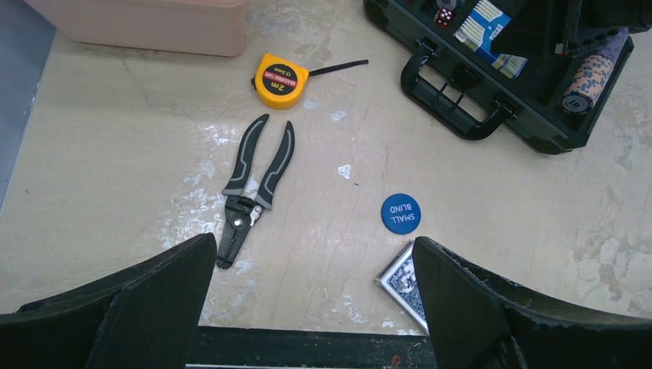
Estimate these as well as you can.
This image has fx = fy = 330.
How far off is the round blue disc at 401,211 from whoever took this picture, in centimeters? Around 39.5 centimeters.
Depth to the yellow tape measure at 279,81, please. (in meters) 0.382 meters.
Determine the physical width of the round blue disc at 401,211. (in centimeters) I'd estimate 4.9 centimeters.
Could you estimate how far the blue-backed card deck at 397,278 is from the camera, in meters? It's roughly 0.363 meters from the lens.
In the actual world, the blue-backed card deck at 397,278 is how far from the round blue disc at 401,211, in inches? About 3.1 inches apart.
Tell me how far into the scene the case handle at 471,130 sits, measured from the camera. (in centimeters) Close to 41.8 centimeters.
